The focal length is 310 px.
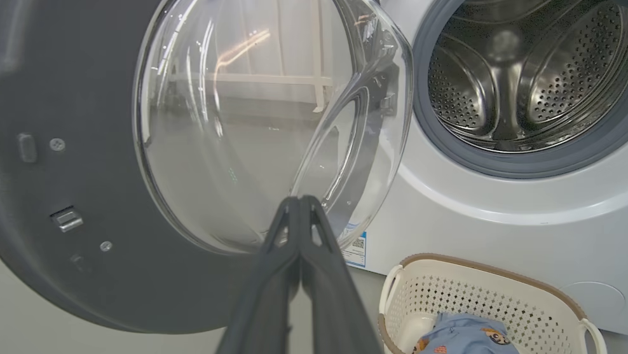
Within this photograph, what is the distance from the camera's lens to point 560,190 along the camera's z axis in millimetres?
480

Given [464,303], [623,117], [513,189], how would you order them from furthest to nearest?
1. [464,303]
2. [513,189]
3. [623,117]

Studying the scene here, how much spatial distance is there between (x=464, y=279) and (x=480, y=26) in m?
0.53

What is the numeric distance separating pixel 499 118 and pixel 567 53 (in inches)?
7.47

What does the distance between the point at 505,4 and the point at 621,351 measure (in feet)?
2.20

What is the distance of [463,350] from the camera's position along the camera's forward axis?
465mm

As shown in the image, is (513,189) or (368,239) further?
(368,239)

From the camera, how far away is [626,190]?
44.1 cm

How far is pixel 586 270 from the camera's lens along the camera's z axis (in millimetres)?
509

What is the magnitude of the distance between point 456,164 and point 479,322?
258 mm

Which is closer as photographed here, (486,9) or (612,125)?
(612,125)

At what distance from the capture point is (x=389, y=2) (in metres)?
0.42

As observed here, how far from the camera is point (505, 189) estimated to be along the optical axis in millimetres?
512

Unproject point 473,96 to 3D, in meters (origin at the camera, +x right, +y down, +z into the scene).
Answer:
(0.385, -0.194, 0.748)

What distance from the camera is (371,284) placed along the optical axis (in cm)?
69.2

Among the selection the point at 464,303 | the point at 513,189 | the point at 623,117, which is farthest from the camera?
the point at 464,303

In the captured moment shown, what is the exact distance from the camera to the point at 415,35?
0.44 metres

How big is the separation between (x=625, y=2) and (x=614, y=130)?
16.3cm

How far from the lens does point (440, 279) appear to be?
594 mm

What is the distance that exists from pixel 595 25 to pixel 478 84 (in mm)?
235

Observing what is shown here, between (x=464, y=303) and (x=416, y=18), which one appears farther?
(x=464, y=303)

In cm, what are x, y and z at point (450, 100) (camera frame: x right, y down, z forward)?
(33.7, -18.8, 76.3)

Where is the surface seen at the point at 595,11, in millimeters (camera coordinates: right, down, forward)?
(534, -311, 553)
